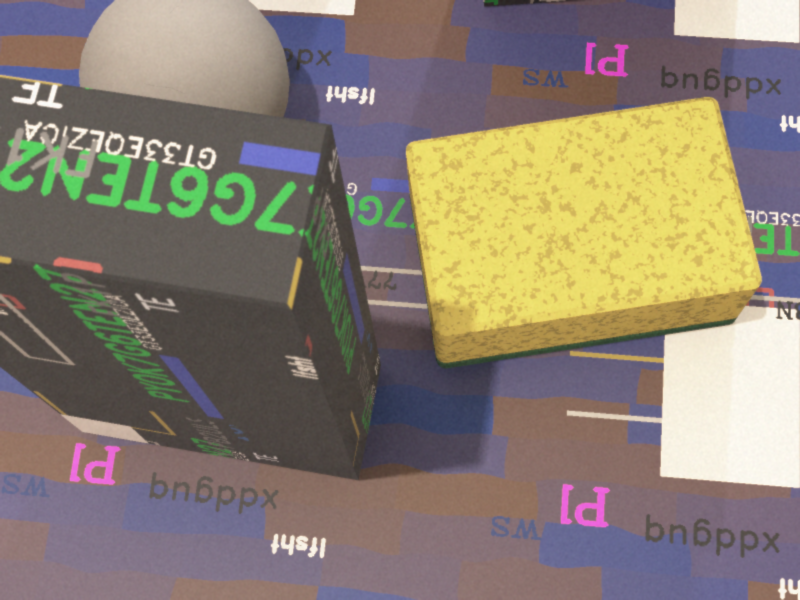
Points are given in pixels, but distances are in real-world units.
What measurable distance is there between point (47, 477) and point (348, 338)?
14.0 cm

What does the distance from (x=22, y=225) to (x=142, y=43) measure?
0.504 ft

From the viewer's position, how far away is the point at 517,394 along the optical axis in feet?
1.374

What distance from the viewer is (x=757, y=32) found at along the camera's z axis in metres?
0.455

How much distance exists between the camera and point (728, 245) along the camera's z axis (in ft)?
1.277

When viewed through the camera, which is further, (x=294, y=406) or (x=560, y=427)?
(x=560, y=427)

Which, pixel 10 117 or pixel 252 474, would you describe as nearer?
pixel 10 117

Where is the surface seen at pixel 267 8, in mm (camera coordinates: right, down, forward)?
(-47, -104, 466)

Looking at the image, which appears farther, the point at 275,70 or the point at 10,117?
the point at 275,70

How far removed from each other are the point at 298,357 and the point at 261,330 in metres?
0.018

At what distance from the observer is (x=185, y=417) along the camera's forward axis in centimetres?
36.4

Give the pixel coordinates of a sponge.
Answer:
(580, 232)

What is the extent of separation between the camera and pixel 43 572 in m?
0.407

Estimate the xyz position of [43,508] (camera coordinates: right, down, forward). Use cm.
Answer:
(-11.3, 6.6, 41.3)

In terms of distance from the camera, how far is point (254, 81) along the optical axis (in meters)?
0.398

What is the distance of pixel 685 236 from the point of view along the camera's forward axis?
391 mm

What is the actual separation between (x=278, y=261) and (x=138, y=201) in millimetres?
30

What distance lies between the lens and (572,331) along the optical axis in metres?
0.402
